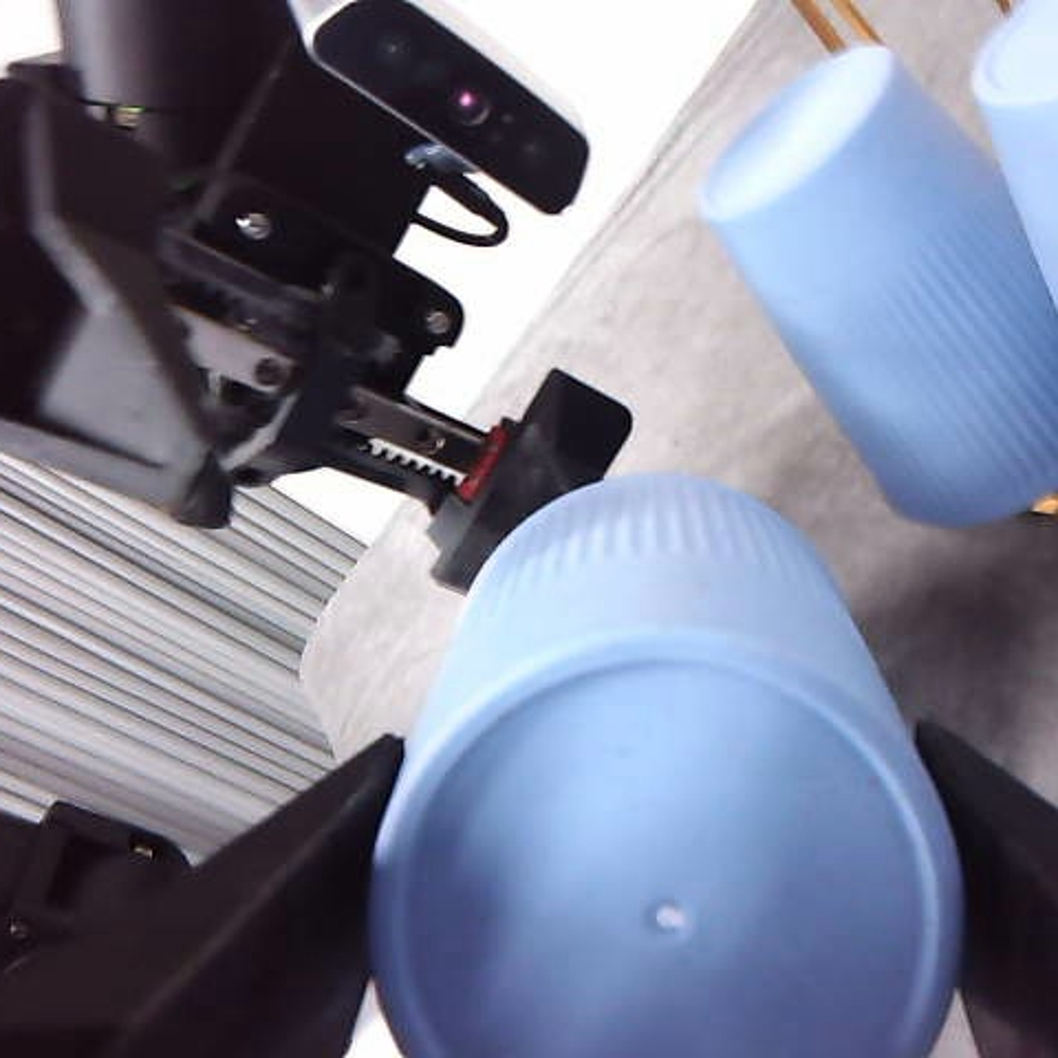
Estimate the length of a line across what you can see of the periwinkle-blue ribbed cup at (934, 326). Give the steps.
Physical span ≈ 12.2 cm
Endpoints: (786, 91), (1041, 495)
Span in the image = √((1041 − 786)² + (495 − 91)²) = 478 px
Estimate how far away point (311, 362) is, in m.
0.263
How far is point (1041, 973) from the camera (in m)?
0.087
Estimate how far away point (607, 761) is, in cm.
9.3
